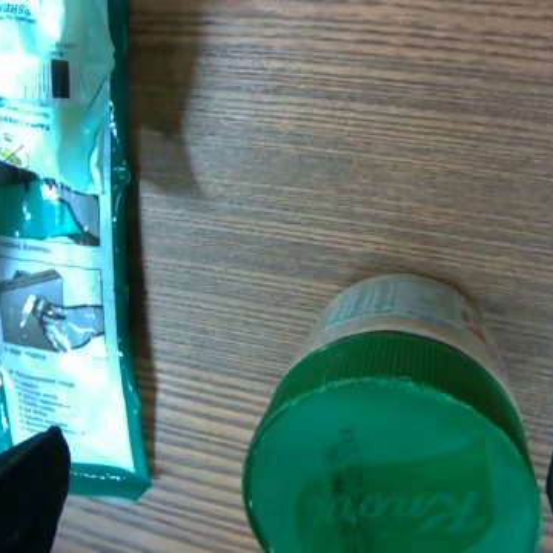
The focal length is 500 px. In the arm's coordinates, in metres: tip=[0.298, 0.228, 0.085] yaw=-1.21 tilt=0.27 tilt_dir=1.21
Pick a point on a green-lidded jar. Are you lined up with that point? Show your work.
Green-lidded jar: at (390, 466)
Where the gripper would land: (318, 426)
Offset right in the image ≈ 0.016 m
Offset up in the image ≈ -0.007 m
Image right, in the arm's axes = (cos(yaw), sin(yaw)) = (cos(-1.21), sin(-1.21)) = (0.353, -0.936)
Image up, in the arm's axes = (-sin(yaw), cos(yaw)) = (0.936, 0.353)
Move = offset right × image right + offset up × image up = 0.016 × (0.353, -0.936) + (-0.007) × (0.936, 0.353) = (-0.001, -0.017) m
Target = tip + move = (0.298, 0.228) + (-0.001, -0.017) = (0.297, 0.211) m
Length of the move = √((-0.001)² + (-0.017)²) = 0.017 m
Lined up (within 0.02 m)? 0.017 < 0.02, so yes
